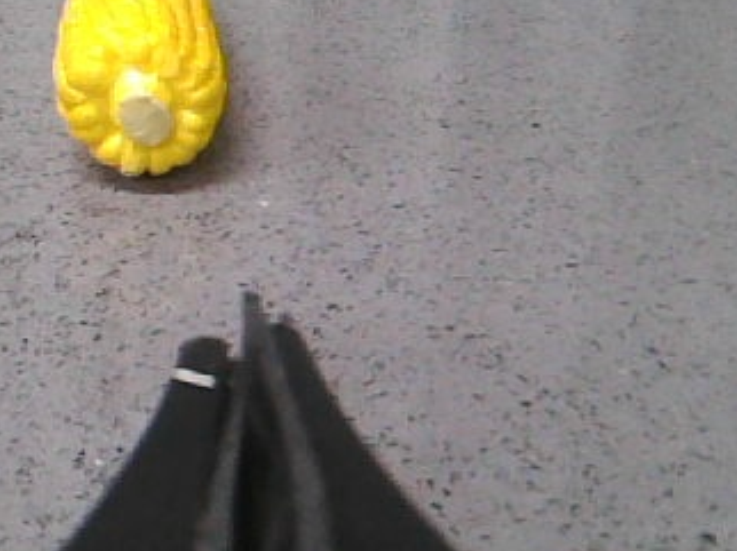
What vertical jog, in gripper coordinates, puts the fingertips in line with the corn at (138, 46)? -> 0.022 m down
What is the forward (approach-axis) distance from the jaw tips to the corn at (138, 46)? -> 0.199 m
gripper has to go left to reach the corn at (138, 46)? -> Yes
